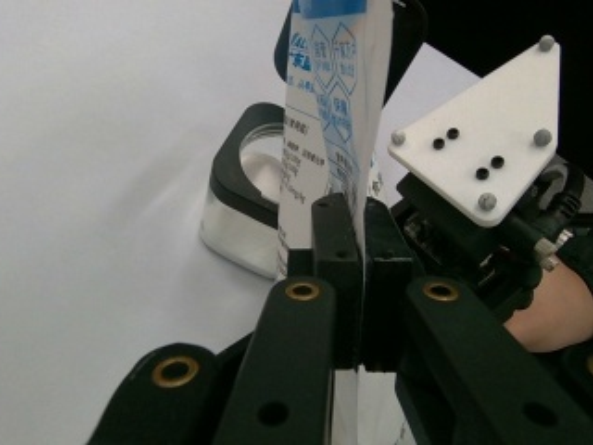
<question>Which of the two, point x=479, y=216 or point x=553, y=45, is further from the camera? Answer in a sentence.</question>
<answer>Point x=553, y=45 is farther.</answer>
<question>I'd like the distance from the camera to point x=527, y=164. Tell me briefly.</question>
<answer>Roughly 132 mm.</answer>
<question>Measure how far point x=234, y=228 and point x=479, y=216 are from each other. Answer in a sentence.</question>
<answer>They're about 151 mm apart.</answer>
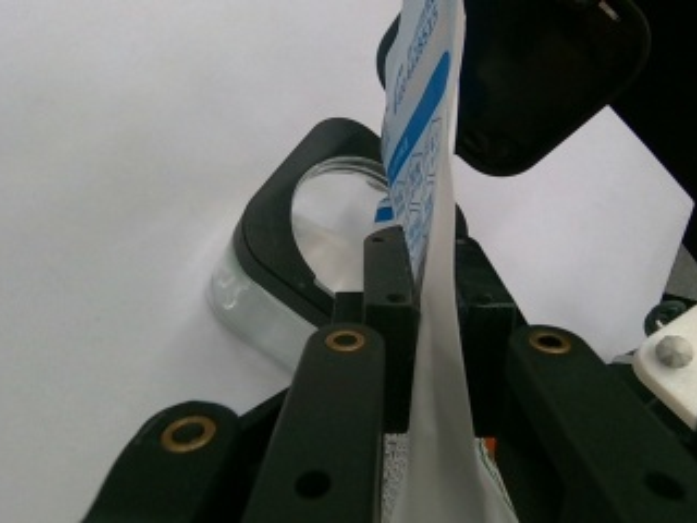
<question>Which of the two, point x=149, y=90 or point x=49, y=460, is further from the camera? Answer in a sentence.</question>
<answer>Point x=149, y=90 is farther.</answer>
<question>I'd like the distance from the camera to point x=325, y=44. Tell me briefly.</question>
<answer>Roughly 303 mm.</answer>
<question>Measure how far point x=49, y=460 and point x=325, y=44 are from each other. Answer in a sentence.</question>
<answer>They're about 264 mm apart.</answer>
